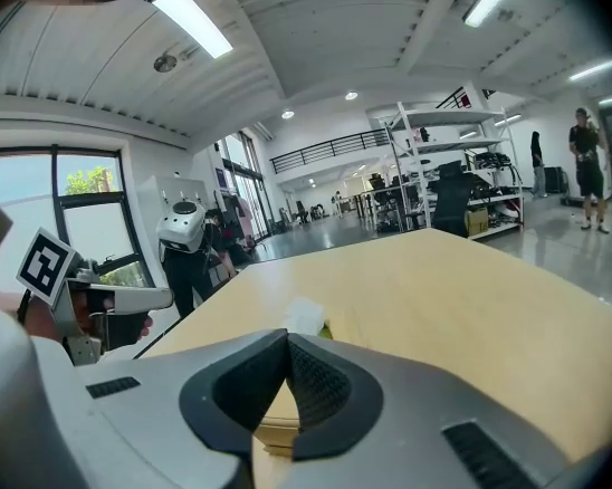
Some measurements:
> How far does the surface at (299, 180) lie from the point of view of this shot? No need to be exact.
About 194 inches.
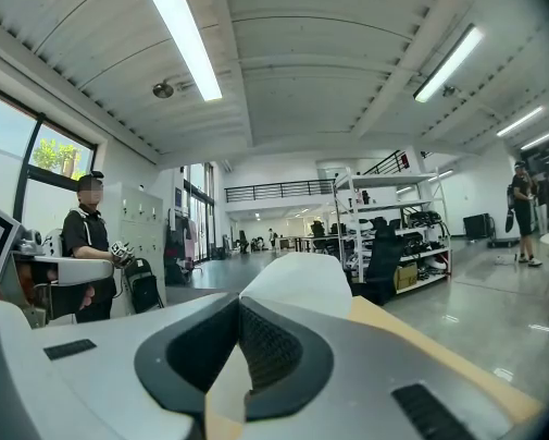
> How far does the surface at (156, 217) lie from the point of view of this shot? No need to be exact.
About 78 inches.
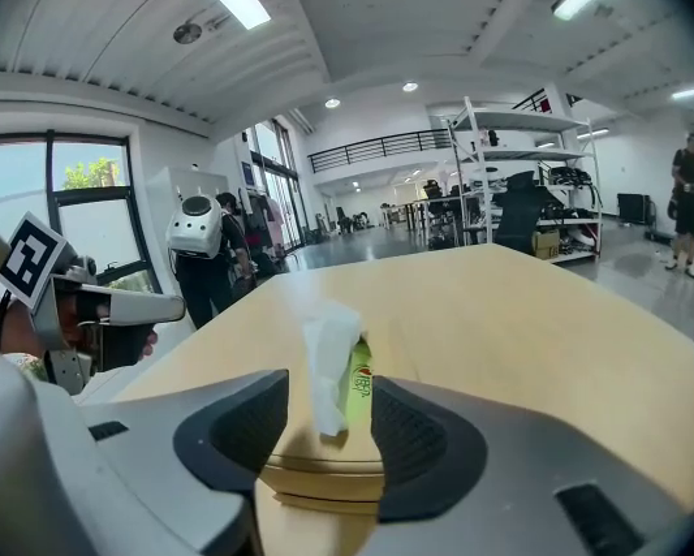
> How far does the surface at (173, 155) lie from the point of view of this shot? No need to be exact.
About 64 inches.
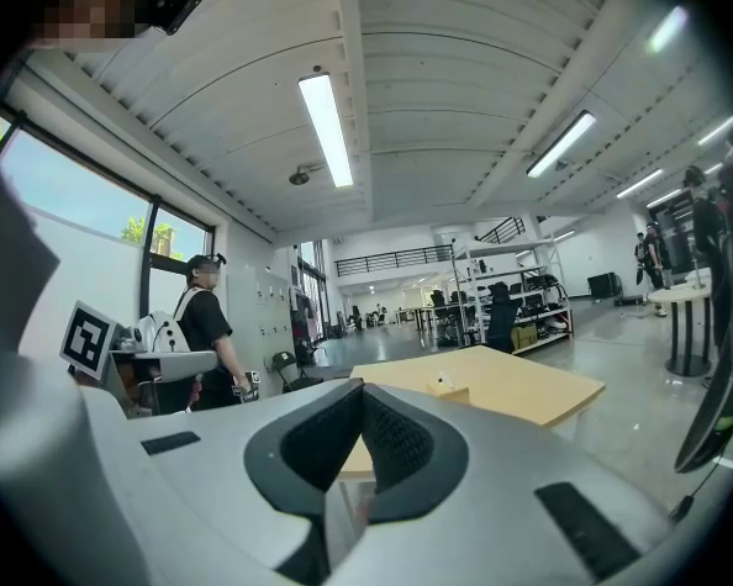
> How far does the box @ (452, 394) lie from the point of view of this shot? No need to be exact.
About 21 inches.
